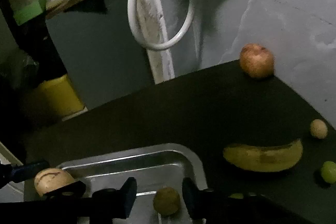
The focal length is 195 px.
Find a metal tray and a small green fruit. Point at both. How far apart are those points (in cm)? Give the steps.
Metal tray: at (191, 157), depth ≈ 21.5 cm
Small green fruit: at (166, 201), depth ≈ 17.8 cm
Gap in the image plane ≈ 4.8 cm
Depth gap = 21.5 - 17.8 = 3.7 cm
Straight-line distance = sqrt(gap in the image plane^2 + depth gap^2) = sqrt(4.8^2 + 3.7^2) = 6.1 cm
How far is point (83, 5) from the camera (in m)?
0.659
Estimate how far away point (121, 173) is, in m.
0.235
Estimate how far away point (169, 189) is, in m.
0.188
